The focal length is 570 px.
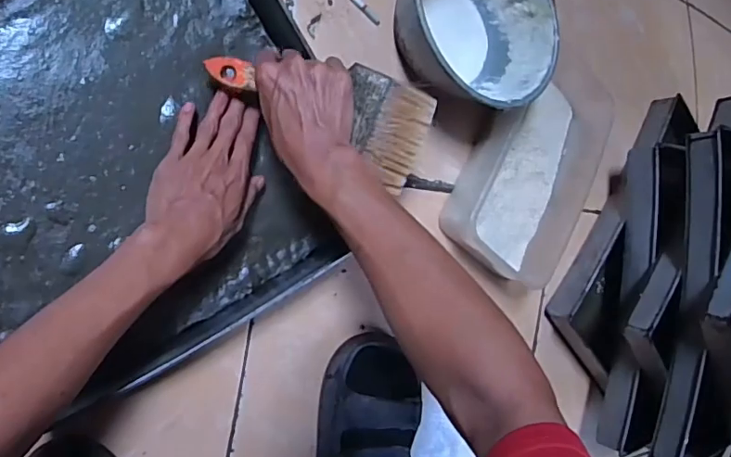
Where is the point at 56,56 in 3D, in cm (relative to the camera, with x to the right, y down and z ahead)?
(-28.9, -16.5, 46.7)

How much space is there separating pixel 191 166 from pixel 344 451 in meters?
0.33

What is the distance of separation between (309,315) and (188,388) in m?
0.15

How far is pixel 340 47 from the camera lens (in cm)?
59.8

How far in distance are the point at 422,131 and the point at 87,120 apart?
1.038ft

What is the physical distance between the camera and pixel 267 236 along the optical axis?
1.888 feet

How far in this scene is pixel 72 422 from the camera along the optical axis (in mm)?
464

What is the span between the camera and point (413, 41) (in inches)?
22.62

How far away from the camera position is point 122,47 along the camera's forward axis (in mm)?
495

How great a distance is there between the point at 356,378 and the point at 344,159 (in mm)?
248

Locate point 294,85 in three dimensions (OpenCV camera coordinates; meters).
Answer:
(-0.057, -0.119, 0.466)

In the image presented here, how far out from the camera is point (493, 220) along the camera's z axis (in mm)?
673

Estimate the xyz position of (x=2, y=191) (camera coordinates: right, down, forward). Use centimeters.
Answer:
(-33.8, -2.9, 45.7)

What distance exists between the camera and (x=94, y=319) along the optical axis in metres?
0.36

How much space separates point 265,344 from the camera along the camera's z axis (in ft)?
1.93

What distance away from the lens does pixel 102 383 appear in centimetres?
48.2

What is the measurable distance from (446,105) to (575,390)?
18.19 inches

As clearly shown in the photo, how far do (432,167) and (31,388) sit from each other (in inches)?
19.05
